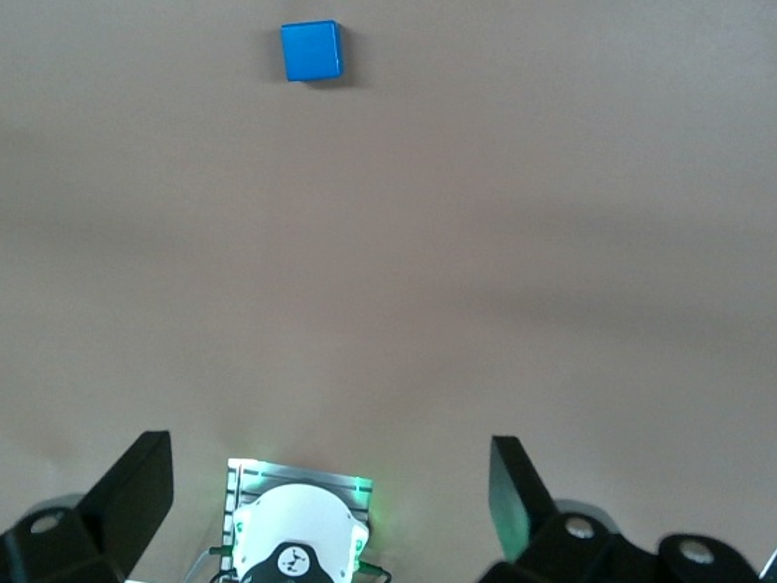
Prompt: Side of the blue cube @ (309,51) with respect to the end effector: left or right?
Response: left

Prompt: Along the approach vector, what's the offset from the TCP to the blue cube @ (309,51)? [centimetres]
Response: 35.9 centimetres

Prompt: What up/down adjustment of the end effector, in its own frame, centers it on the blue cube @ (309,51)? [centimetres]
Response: 20.2 centimetres up

